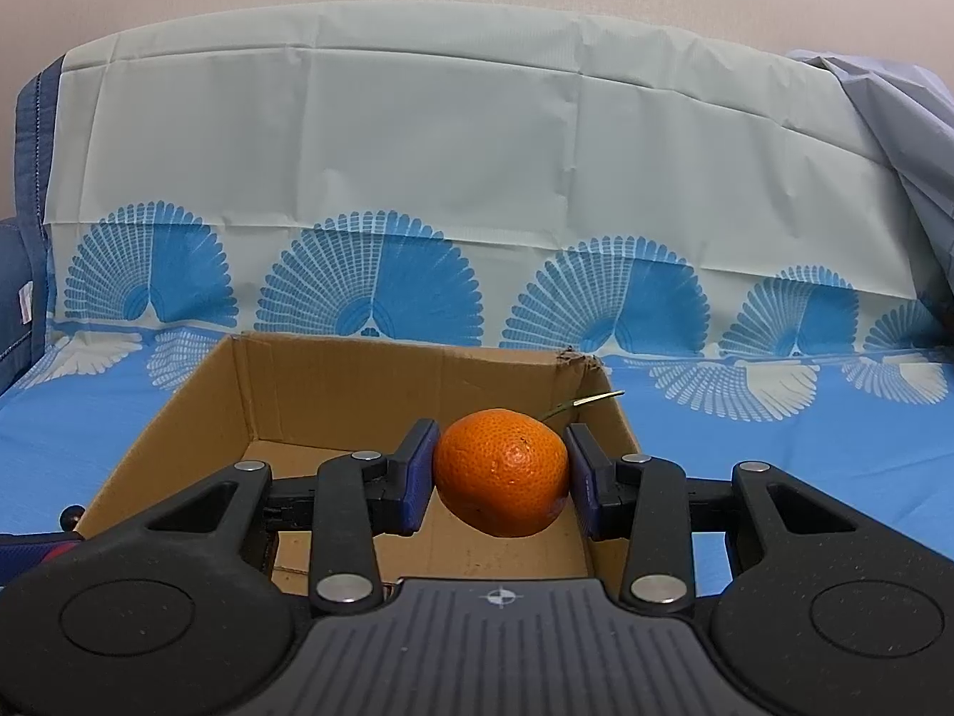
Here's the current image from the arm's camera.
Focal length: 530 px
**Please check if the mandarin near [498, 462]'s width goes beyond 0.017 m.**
Yes

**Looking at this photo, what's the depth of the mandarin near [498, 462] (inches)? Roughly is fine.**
Approx. 4 in

